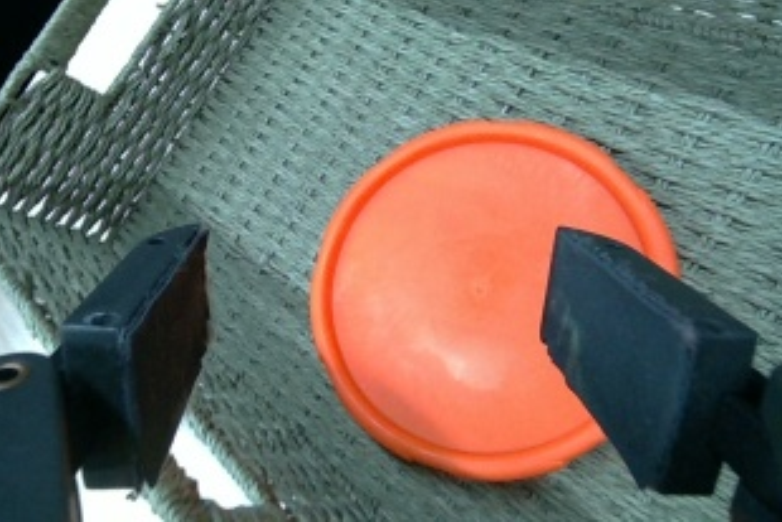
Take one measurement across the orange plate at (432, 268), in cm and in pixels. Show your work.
Physical size ≈ 14.5 cm
Edges: (410, 457), (556, 130)
Size in the image = √((556 - 410)² + (457 - 130)²) = 358 px
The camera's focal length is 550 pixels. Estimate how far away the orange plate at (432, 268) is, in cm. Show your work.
Depth = focal length × physical size / size in the image = 550 × 14.5 / 358 = 22.3 cm
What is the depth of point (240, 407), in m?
0.254
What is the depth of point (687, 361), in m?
0.066
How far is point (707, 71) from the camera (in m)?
0.226
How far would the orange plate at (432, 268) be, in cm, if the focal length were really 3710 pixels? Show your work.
Depth = focal length × physical size / size in the image = 3710 × 14.5 / 358 = 150.3 cm
